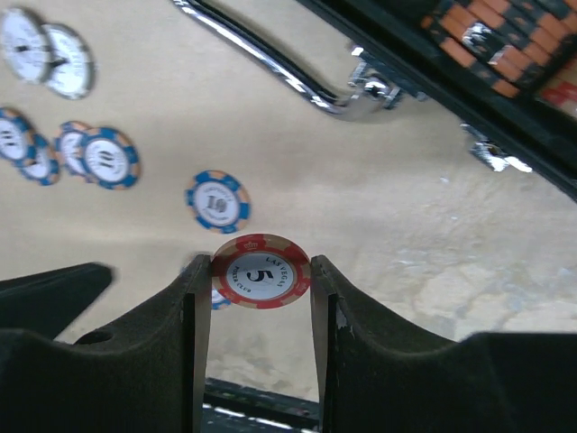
pixel (518, 199) depth estimate	0.178 m
pixel (549, 234) depth estimate	0.180 m
pixel (143, 283) depth estimate	0.281 m
pixel (550, 382) depth estimate	0.032 m
